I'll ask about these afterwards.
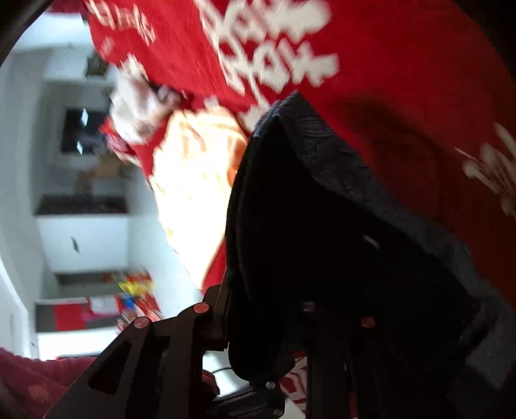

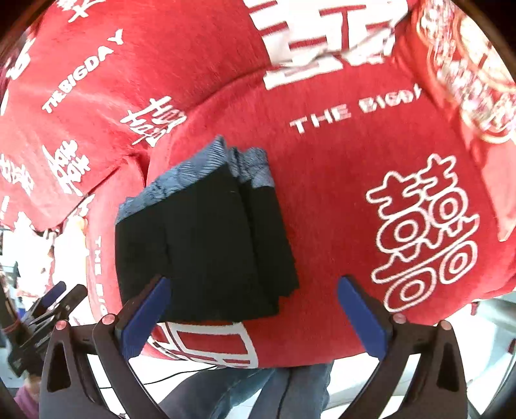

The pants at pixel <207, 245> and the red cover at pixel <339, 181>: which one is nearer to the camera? pants
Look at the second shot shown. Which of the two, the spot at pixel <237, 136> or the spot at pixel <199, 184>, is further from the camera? spot at pixel <237, 136>
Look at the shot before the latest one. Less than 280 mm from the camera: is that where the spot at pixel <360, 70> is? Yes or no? Yes
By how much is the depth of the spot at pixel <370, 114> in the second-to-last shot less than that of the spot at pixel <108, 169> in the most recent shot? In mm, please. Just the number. 263
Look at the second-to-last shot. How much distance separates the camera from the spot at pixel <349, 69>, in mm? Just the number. 132
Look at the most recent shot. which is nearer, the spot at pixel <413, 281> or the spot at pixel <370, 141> spot at pixel <413, 281>
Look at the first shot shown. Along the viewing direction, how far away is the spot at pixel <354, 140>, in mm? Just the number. 220
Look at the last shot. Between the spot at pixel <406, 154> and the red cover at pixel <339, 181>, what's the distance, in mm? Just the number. 110
